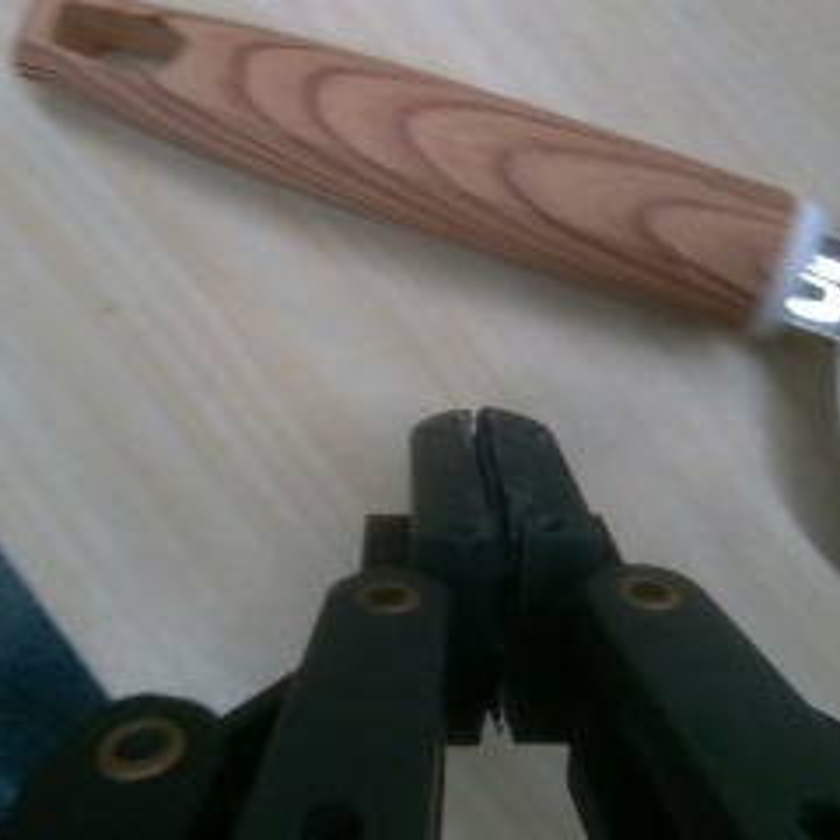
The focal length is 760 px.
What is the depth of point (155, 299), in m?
0.128
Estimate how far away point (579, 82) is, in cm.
12.6
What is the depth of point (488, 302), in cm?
12.6
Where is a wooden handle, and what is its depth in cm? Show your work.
Location: (393, 141)
Endpoints: (392, 217), (437, 77)
Size in the image = √((437 − 392)² + (217 − 77)²) = 147 px
Actual size ≈ 2.2 cm
Depth = focal length × actual size ÷ size in the image = 760 × 2.2 ÷ 147 = 11.4 cm
